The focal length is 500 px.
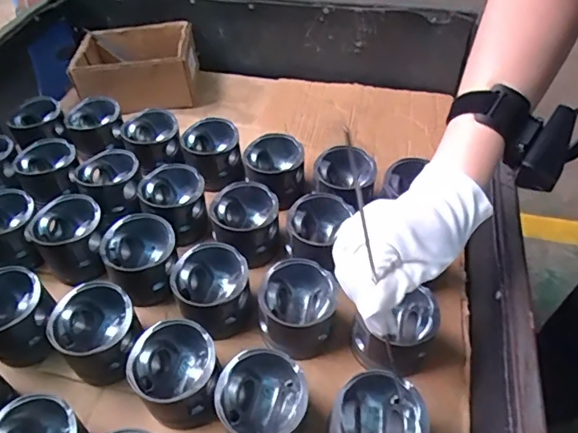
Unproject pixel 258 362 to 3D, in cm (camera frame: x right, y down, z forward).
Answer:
(-3.0, 14.3, 47.9)

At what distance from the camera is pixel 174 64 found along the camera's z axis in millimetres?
824

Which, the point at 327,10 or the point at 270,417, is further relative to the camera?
the point at 327,10

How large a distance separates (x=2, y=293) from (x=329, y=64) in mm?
648

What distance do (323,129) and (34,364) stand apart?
0.534 m

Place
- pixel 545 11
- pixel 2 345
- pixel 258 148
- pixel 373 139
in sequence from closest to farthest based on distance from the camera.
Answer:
pixel 545 11, pixel 2 345, pixel 258 148, pixel 373 139

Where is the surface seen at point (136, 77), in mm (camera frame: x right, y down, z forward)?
(-252, -230, 816)

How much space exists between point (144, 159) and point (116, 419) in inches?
14.04

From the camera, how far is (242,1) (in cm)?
86.1

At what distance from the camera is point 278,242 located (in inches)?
24.92

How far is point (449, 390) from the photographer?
1.739 ft

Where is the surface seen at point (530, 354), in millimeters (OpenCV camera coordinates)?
(194, 112, 403)

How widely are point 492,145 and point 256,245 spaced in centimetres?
30.7

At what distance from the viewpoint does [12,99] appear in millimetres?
828

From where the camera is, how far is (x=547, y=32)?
399mm

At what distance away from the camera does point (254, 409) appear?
1.596 ft

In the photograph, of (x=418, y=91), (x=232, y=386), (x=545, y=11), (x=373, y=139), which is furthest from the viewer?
(x=418, y=91)

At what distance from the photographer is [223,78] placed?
0.956 meters

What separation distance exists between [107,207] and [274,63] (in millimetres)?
444

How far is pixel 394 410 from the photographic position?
0.463 m

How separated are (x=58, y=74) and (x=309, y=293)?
66.2 centimetres

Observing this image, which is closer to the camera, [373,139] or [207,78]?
[373,139]

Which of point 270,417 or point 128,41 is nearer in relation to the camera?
point 270,417
